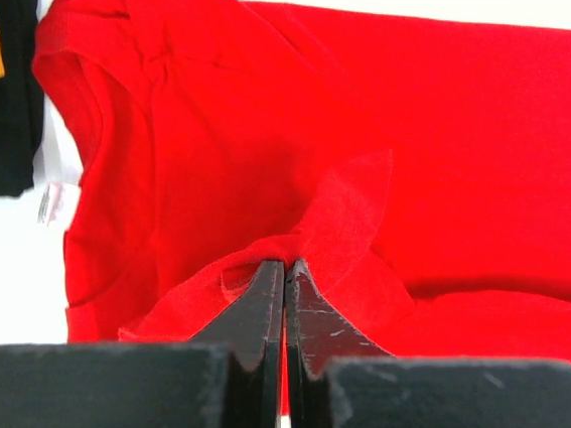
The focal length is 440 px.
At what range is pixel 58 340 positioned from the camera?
272 mm

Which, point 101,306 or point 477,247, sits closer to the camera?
point 101,306

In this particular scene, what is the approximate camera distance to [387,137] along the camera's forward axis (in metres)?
0.290

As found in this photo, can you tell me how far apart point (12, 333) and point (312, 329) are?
25.8 cm

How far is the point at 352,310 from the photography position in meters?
0.271

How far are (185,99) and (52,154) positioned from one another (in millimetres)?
88

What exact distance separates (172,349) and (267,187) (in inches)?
9.80

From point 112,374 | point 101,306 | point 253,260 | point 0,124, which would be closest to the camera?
point 112,374

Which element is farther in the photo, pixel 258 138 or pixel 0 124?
pixel 258 138

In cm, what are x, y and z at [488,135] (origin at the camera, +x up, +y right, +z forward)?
(5.4, 14.1, 30.0)

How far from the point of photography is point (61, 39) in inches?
9.38

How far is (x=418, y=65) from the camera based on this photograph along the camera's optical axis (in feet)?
0.949

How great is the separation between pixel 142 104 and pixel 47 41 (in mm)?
59

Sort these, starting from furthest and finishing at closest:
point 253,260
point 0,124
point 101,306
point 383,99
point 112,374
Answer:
point 383,99 > point 101,306 > point 0,124 > point 253,260 > point 112,374

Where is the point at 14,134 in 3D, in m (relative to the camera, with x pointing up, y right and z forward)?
(0.044, -0.149, 0.236)

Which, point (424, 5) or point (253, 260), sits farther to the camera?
point (424, 5)

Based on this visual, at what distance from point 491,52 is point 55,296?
0.329m

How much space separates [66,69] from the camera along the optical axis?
0.817 ft

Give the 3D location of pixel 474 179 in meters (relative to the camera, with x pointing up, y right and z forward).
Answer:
(0.024, 0.131, 0.301)

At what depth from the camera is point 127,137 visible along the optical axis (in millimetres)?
263

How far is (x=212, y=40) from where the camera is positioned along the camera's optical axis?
0.263 metres

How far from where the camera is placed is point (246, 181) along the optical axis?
0.279m
